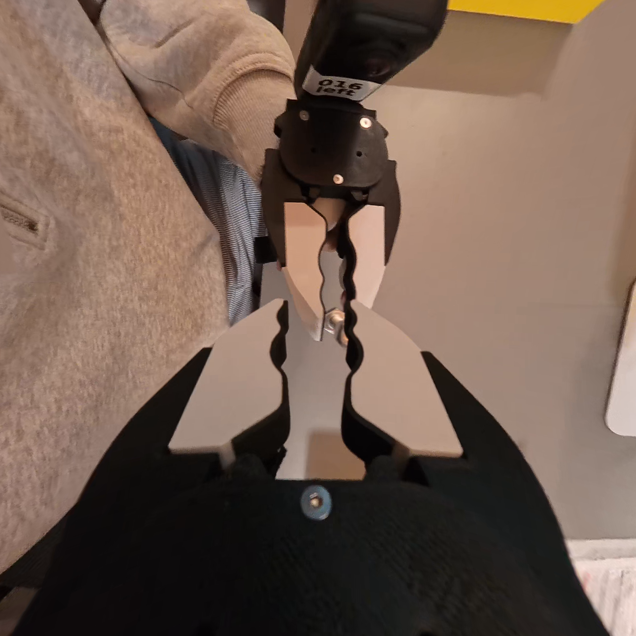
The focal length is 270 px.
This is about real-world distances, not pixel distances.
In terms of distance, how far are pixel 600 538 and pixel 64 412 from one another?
0.676 metres

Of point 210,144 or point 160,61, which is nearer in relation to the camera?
point 160,61

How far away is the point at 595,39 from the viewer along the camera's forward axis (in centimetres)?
31.4

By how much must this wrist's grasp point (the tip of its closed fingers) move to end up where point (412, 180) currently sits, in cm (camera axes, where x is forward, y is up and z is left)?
(17.4, 15.7, -11.4)

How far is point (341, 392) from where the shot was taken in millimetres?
343

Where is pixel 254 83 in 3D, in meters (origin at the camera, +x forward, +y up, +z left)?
(0.211, 0.185, 0.050)

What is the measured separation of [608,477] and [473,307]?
1.070 ft

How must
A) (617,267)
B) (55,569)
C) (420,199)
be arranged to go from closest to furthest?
(55,569)
(420,199)
(617,267)

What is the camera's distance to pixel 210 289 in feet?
1.007

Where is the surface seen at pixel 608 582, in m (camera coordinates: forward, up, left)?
(0.400, -0.396, -0.435)

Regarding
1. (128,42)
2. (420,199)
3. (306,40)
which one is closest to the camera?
(306,40)

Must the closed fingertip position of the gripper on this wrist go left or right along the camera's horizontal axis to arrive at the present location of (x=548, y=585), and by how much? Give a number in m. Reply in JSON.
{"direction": "right", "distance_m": 0.038}

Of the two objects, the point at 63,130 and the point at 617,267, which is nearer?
the point at 63,130

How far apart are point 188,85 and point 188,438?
0.937 ft

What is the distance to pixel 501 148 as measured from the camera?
32.2cm

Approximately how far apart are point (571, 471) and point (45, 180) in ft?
2.152

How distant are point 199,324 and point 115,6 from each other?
0.857 ft

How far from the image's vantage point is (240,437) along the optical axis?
2.58 inches

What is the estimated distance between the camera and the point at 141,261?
259 millimetres

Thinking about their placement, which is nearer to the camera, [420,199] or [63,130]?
[63,130]

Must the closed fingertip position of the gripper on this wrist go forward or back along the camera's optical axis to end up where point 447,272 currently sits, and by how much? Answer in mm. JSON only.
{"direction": "forward", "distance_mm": 189}

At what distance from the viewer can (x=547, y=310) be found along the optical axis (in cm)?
34.8

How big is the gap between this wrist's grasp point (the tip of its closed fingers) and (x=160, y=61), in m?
0.248

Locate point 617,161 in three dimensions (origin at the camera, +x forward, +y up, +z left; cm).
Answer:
(33.1, 19.5, -37.3)

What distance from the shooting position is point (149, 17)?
0.203 metres

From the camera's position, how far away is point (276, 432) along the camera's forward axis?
73 millimetres

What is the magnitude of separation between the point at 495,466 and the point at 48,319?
0.263 m
